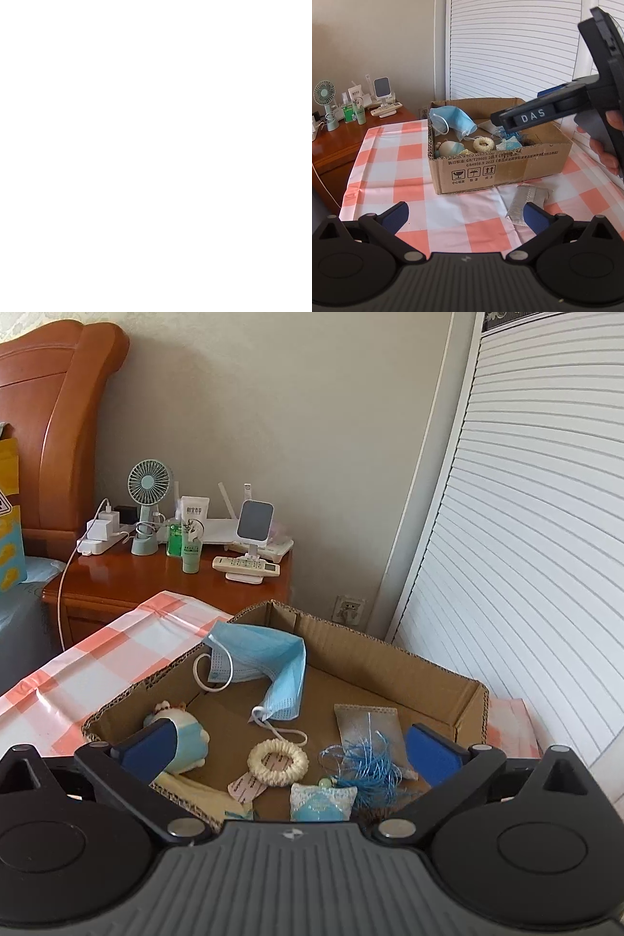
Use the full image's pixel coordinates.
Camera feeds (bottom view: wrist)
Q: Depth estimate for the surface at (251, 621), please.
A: It's about 37.4 centimeters away.
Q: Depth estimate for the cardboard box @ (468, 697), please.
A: It's about 34.5 centimeters away.
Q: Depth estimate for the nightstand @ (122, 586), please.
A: It's about 60.9 centimeters away.
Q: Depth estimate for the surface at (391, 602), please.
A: It's about 104.1 centimeters away.
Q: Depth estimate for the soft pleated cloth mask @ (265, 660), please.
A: It's about 34.1 centimeters away.
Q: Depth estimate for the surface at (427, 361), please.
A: It's about 70.2 centimeters away.
